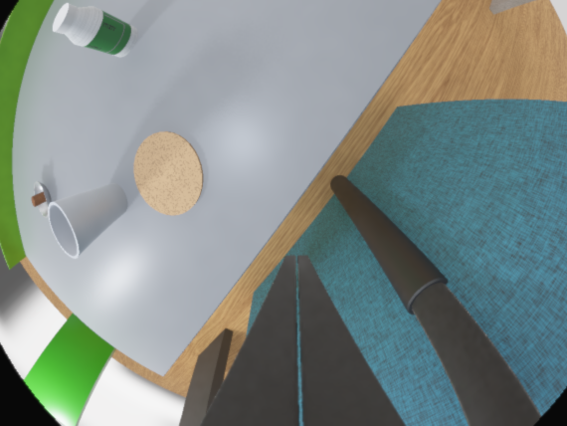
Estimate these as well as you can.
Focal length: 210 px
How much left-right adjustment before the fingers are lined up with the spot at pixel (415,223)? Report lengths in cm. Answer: right by 27.7 centimetres
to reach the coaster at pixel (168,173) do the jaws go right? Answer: no
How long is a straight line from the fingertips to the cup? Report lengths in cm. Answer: 23.2 centimetres
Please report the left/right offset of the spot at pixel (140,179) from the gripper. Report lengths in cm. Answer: left by 19.4 centimetres
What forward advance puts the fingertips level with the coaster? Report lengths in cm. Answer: 13.9 centimetres
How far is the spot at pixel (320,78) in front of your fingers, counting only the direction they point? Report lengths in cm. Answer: 14.5 centimetres
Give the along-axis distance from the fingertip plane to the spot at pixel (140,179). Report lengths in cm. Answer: 13.8 centimetres
